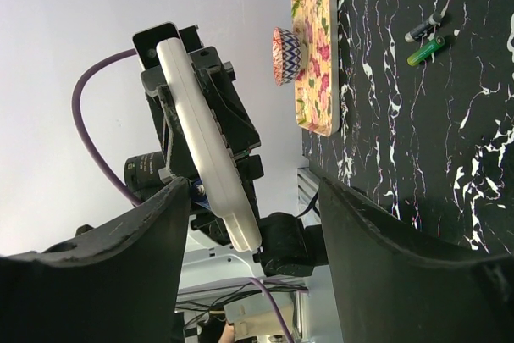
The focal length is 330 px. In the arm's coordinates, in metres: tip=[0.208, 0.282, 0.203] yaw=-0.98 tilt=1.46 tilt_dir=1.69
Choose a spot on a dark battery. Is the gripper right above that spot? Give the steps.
Dark battery: at (427, 24)
Where the gripper would land: right of the image
Error right in the image: about -0.163 m
Error up in the image: about 0.056 m
Image right, in the arm's axes = (cos(yaw), sin(yaw)) = (cos(-0.98), sin(-0.98)) = (0.557, -0.830)
Image up, in the arm's axes = (-sin(yaw), cos(yaw)) = (0.830, 0.557)
Move = error right * image right + error up * image up = -0.163 * (0.557, -0.830) + 0.056 * (0.830, 0.557) = (-0.044, 0.166) m
Goal = tip + move = (0.208, 0.282) + (-0.044, 0.166) = (0.164, 0.448) m
Distance to move = sqrt((-0.044)^2 + 0.166^2) = 0.172 m
Lined up (within 0.02 m)? 0.172 >= 0.02, so no
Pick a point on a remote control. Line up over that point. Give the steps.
Remote control: at (208, 148)
Where the gripper would land: right of the image
Error right in the image: about -0.024 m
Error up in the image: about 0.010 m
Image right, in the arm's axes = (cos(yaw), sin(yaw)) = (cos(-0.98), sin(-0.98)) = (0.557, -0.830)
Image up, in the arm's axes = (-sin(yaw), cos(yaw)) = (0.830, 0.557)
Move = error right * image right + error up * image up = -0.024 * (0.557, -0.830) + 0.010 * (0.830, 0.557) = (-0.005, 0.025) m
Goal = tip + move = (0.208, 0.282) + (-0.005, 0.025) = (0.203, 0.307) m
Distance to move = sqrt((-0.005)^2 + 0.025^2) = 0.025 m
Already lined up (within 0.02 m)? 0.025 >= 0.02, so no
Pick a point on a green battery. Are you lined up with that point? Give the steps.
Green battery: at (433, 47)
Where the gripper would land: right of the image
Error right in the image: about -0.150 m
Error up in the image: about 0.038 m
Image right, in the arm's axes = (cos(yaw), sin(yaw)) = (cos(-0.98), sin(-0.98)) = (0.557, -0.830)
Image up, in the arm's axes = (-sin(yaw), cos(yaw)) = (0.830, 0.557)
Move = error right * image right + error up * image up = -0.150 * (0.557, -0.830) + 0.038 * (0.830, 0.557) = (-0.052, 0.146) m
Goal = tip + move = (0.208, 0.282) + (-0.052, 0.146) = (0.156, 0.428) m
Distance to move = sqrt((-0.052)^2 + 0.146^2) = 0.155 m
Lined up (within 0.02 m)? 0.155 >= 0.02, so no
